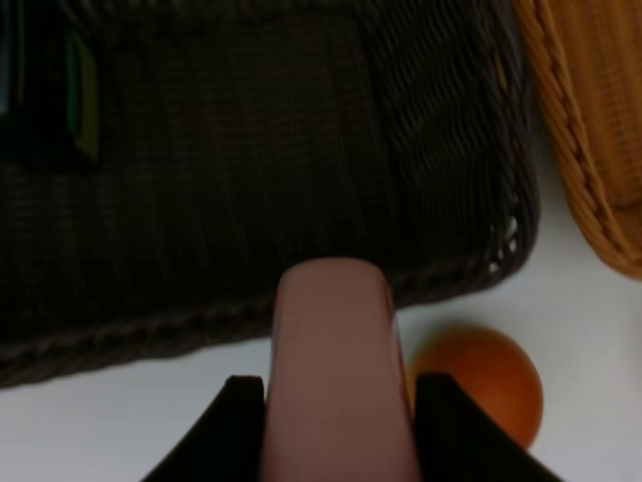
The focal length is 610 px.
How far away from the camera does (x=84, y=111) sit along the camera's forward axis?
0.287m

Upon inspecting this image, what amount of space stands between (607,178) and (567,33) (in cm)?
7.9

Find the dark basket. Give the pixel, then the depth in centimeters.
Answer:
[151, 336], 22.3 centimeters

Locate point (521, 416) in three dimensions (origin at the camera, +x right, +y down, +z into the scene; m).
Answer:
(0.092, 0.082, 0.282)

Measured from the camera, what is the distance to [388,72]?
1.028 feet

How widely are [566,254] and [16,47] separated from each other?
276mm

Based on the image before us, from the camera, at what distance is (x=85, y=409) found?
316mm

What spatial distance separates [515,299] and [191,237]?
175mm

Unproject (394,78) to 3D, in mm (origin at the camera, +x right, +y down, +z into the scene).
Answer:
(37, -80, 309)

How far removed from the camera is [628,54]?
1.086 ft

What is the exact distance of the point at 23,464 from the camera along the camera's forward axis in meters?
0.312

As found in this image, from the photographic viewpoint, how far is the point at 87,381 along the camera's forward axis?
0.317 meters

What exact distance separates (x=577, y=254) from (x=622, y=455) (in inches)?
4.20

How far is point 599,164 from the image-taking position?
323 mm

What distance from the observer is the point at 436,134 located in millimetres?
284
